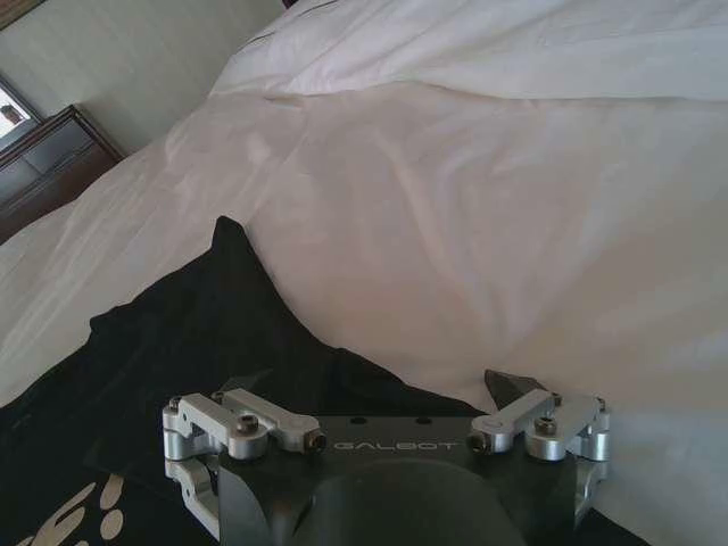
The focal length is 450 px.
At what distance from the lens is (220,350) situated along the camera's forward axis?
293mm

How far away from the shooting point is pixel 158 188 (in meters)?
0.714

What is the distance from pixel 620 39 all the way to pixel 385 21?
32.0 cm

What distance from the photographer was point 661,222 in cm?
18.6

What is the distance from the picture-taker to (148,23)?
2896 millimetres

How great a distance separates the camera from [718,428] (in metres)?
0.129

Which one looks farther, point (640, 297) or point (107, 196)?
point (107, 196)

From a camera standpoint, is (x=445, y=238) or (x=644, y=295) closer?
(x=644, y=295)

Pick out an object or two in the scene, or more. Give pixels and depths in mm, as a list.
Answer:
- black fabric (206, 330): 321 mm

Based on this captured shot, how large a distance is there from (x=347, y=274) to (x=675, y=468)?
0.636ft

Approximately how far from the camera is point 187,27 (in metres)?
2.993

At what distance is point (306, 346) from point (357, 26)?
47.1 cm

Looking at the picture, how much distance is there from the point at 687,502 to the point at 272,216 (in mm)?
340

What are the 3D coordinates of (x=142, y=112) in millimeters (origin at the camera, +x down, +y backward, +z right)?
(-1148, -3048, -1483)

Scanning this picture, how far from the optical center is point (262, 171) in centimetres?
51.8

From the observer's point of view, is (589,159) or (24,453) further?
(24,453)

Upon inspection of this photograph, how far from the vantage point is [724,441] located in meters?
0.126

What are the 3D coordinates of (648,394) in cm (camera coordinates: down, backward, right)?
(3.8, -14.6, 9.7)
